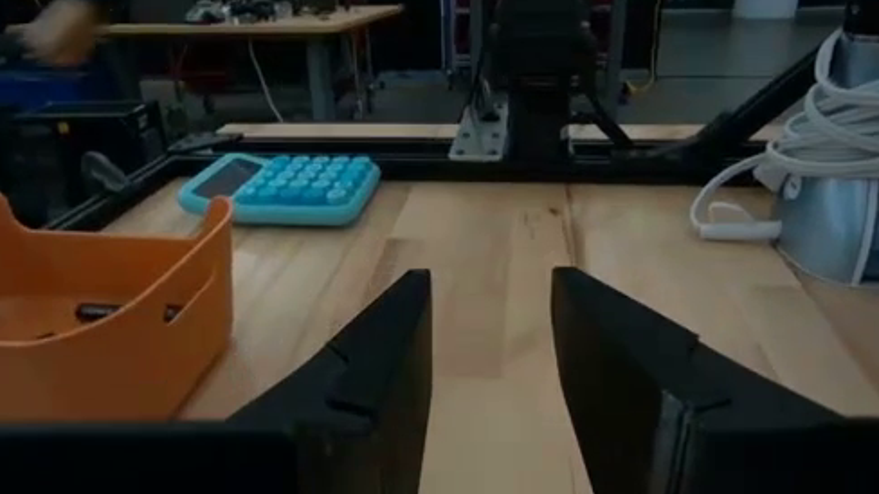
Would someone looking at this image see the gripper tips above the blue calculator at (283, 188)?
No.
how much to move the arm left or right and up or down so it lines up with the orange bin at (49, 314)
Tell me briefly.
I'd say 25.1 cm left and 14.0 cm down.
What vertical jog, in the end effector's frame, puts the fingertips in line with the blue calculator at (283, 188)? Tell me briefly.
Move the gripper 10.5 cm down.
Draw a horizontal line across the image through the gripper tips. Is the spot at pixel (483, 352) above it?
No.
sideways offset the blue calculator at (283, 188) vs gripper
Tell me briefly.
Probably 13.3 cm left.
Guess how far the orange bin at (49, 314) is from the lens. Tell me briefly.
It's roughly 36.4 cm from the lens.
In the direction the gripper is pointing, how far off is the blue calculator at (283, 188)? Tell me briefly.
About 35.9 cm, forward only.
